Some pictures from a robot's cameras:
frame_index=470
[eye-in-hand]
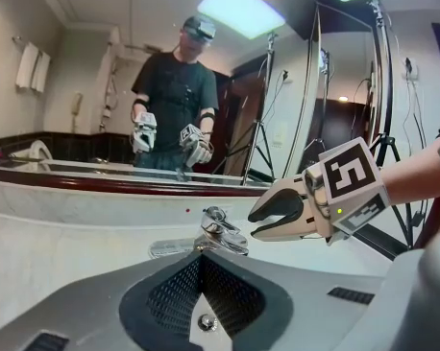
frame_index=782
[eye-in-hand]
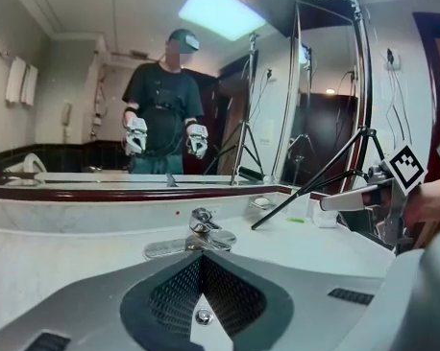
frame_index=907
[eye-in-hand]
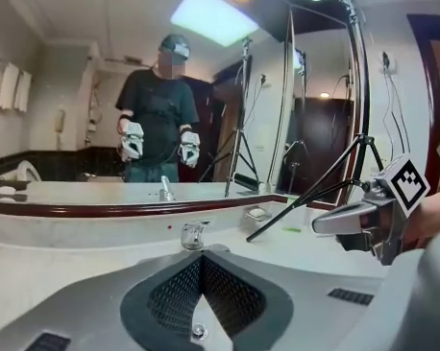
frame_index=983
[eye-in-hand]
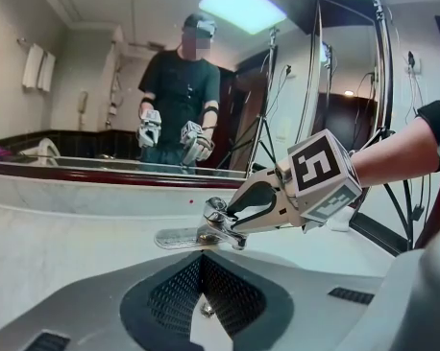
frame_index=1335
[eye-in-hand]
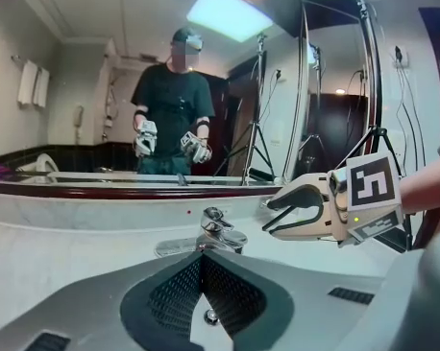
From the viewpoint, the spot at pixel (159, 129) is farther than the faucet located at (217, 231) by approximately 509 mm.
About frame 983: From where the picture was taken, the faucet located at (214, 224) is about 319 mm away.
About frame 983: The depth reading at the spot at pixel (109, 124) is 1585 mm.
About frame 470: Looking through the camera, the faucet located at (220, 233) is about 303 mm away.
